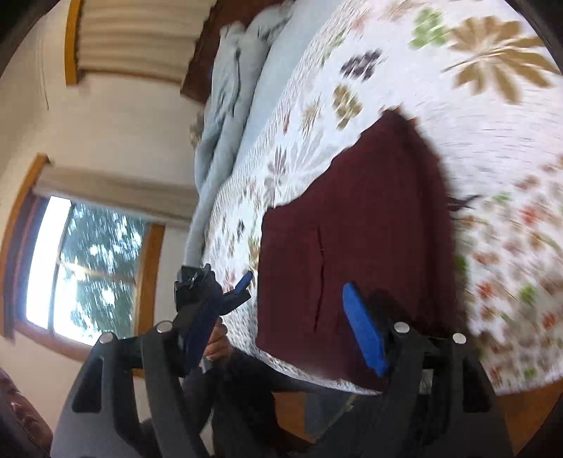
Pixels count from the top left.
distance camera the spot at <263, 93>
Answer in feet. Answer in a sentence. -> It's about 2.9ft away.
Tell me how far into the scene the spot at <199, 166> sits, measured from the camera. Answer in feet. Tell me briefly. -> Roughly 4.3ft from the viewpoint.
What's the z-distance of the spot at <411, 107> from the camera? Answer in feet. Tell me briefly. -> Roughly 0.6ft.
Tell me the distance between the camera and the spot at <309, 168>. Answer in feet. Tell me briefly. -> Estimated at 1.2ft.
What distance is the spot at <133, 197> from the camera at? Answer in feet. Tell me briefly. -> 5.1ft.
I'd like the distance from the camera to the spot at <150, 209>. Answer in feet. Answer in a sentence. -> The spot at <150, 209> sits about 5.3ft away.
